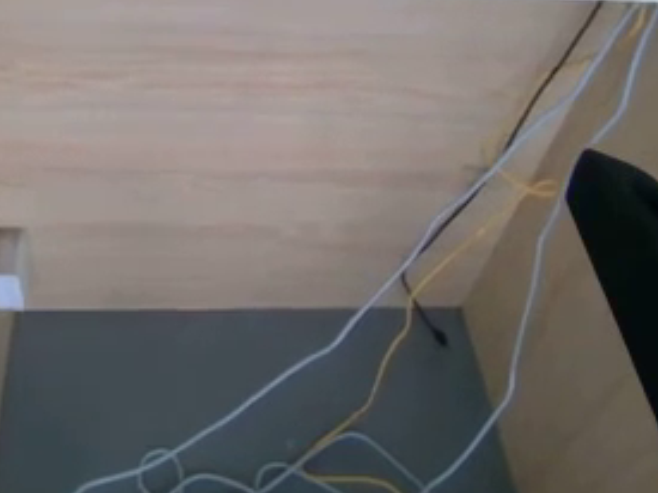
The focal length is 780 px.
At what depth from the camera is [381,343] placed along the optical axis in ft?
4.232

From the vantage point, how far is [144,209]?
3.515ft

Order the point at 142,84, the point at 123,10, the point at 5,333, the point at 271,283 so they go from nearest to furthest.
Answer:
1. the point at 123,10
2. the point at 142,84
3. the point at 5,333
4. the point at 271,283

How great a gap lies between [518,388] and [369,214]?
332 millimetres

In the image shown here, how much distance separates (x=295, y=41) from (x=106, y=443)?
0.626 metres

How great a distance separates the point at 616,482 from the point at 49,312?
81.5 cm

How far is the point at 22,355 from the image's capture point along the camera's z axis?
1.146 metres

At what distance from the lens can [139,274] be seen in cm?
118.1

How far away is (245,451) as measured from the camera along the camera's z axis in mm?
1148

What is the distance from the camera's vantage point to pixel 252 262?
1.203 meters

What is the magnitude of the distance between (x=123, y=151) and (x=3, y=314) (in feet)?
1.089

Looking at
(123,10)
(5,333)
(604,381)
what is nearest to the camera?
(123,10)

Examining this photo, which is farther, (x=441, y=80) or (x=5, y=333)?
(x=5, y=333)

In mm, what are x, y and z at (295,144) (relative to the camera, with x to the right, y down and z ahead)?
(-46, -131, 1022)

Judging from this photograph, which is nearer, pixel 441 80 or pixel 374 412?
pixel 441 80

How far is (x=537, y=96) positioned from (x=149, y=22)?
0.493m

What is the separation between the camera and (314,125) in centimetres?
100.1

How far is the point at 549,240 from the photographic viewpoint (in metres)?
1.101

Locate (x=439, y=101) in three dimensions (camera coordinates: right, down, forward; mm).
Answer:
(134, -181, 1008)

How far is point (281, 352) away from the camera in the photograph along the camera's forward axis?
124.5 centimetres

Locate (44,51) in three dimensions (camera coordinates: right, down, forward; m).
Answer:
(-0.321, -0.219, 0.840)

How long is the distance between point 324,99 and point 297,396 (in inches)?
18.73

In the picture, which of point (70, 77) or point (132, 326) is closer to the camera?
point (70, 77)
